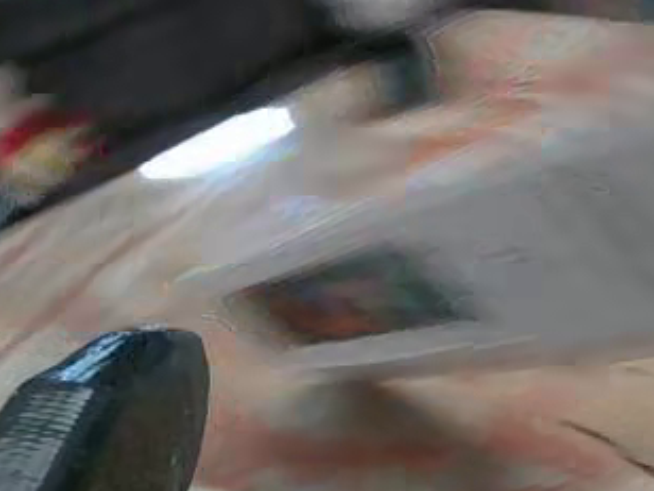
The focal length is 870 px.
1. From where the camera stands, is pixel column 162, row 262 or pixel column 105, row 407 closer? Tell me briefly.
Pixel column 105, row 407, by the look of it.
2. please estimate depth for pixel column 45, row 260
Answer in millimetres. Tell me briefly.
821 mm from the camera.
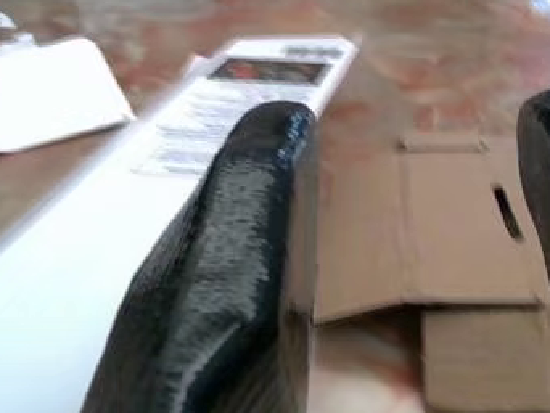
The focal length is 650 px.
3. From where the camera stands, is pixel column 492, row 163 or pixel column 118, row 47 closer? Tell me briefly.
Pixel column 492, row 163, by the look of it.
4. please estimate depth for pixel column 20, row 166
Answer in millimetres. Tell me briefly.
287 mm from the camera.
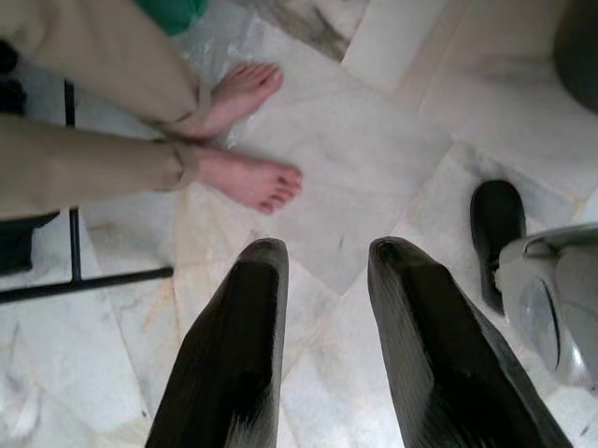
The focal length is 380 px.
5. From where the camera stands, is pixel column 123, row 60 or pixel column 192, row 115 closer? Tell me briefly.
Pixel column 123, row 60, by the look of it.
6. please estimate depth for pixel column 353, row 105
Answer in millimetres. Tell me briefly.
645 mm from the camera.
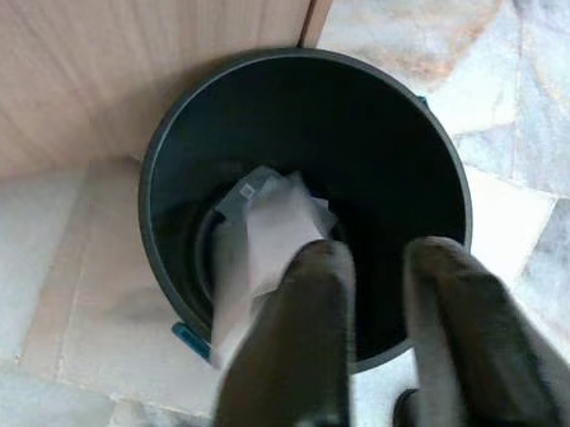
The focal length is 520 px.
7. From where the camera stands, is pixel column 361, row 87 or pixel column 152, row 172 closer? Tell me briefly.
Pixel column 152, row 172, by the look of it.
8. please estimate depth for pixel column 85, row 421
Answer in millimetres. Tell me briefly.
622 mm from the camera.
